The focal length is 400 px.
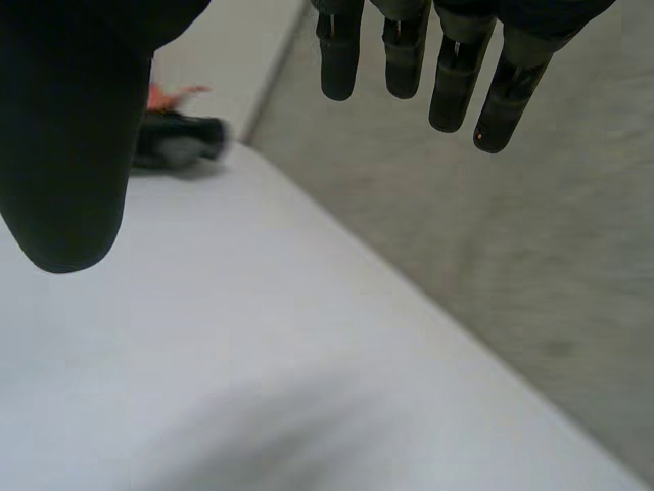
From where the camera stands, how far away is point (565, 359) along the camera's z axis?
0.558m

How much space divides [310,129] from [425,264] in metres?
0.384

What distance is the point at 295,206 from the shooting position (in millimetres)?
763

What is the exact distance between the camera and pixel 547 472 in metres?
0.419

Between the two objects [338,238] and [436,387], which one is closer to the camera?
[436,387]

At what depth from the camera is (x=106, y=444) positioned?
223 mm

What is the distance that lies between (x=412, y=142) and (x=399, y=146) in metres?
0.026

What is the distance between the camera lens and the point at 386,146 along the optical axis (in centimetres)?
74.3

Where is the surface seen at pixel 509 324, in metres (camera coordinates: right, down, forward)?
(0.281, 0.125, 0.606)

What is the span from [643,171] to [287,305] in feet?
1.579

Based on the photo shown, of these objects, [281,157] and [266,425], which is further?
[281,157]

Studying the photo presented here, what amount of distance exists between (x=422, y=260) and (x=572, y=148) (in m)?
0.277

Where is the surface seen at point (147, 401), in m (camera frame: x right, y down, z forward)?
(-0.113, 0.103, 0.258)

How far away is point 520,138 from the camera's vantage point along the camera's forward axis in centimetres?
60.2

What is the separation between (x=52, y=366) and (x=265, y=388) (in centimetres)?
14.6

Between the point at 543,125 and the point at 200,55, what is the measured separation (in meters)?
0.655

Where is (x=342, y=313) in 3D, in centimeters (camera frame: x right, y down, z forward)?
(2.4, 8.6, 48.9)

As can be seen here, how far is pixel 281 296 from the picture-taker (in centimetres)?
44.8

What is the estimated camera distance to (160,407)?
0.259 metres

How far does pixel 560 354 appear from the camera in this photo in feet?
1.847

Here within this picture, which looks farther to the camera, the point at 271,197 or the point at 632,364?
the point at 271,197

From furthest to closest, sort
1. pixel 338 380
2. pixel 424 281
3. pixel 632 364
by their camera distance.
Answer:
pixel 424 281 → pixel 632 364 → pixel 338 380

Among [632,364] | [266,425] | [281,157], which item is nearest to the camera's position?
[266,425]
